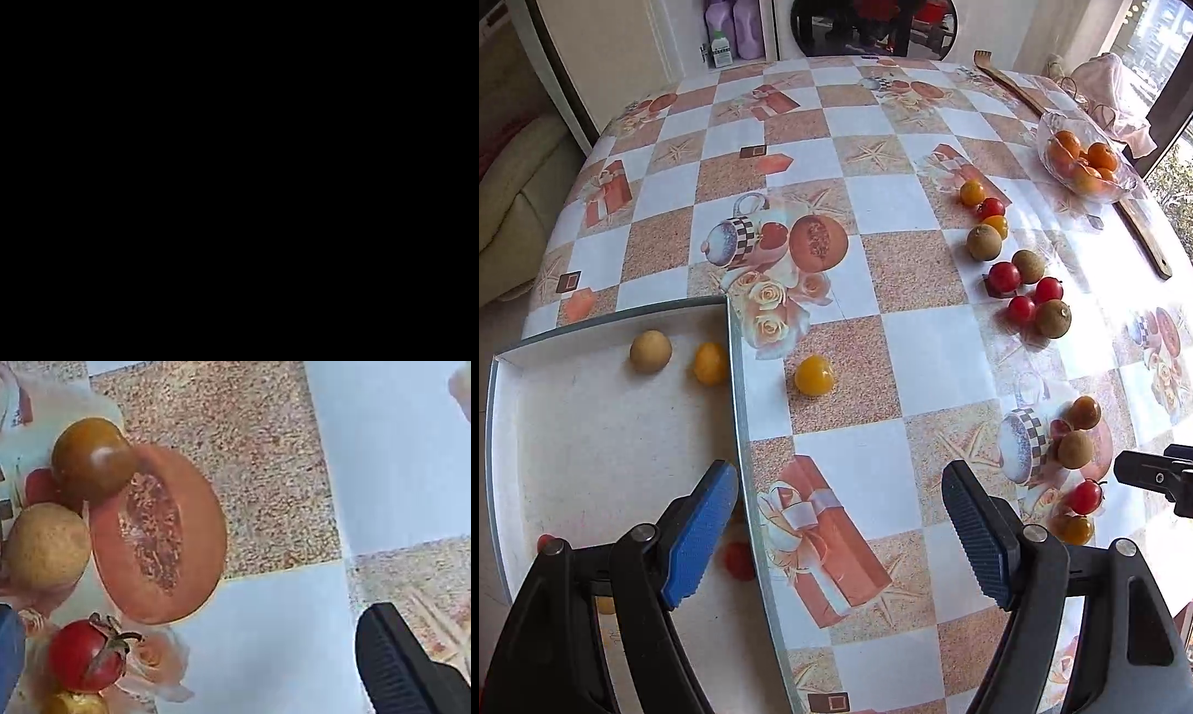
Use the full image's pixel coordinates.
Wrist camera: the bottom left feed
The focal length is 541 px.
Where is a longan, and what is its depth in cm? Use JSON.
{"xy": [45, 545], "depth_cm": 14.0}
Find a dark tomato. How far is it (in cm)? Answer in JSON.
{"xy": [94, 457], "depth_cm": 14.1}
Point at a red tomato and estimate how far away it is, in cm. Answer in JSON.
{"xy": [87, 655], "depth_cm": 14.3}
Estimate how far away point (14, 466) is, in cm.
16.5
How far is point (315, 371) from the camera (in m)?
0.146
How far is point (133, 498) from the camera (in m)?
0.157
